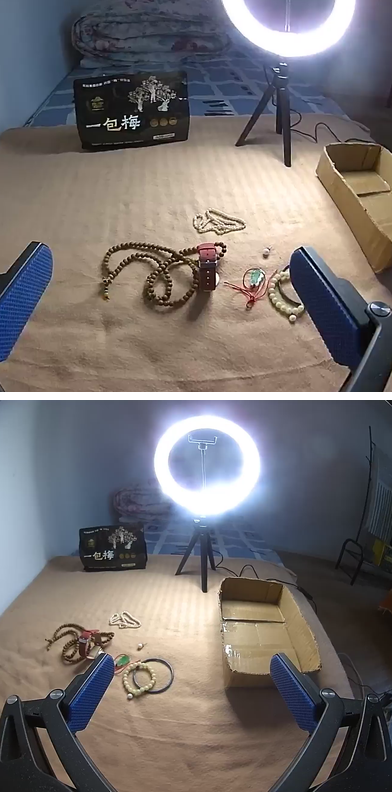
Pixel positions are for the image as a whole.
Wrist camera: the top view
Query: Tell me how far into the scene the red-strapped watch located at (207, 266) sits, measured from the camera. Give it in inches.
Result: Around 11.9in.
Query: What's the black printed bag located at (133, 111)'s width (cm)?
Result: Probably around 15.3cm.
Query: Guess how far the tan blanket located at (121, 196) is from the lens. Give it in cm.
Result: The tan blanket located at (121, 196) sits about 47.9cm away.
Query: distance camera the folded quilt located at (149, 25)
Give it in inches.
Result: Roughly 44.4in.
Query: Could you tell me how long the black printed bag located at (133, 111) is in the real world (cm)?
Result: 23.7cm.
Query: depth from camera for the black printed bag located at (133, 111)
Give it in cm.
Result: The camera is 57.8cm from the black printed bag located at (133, 111).
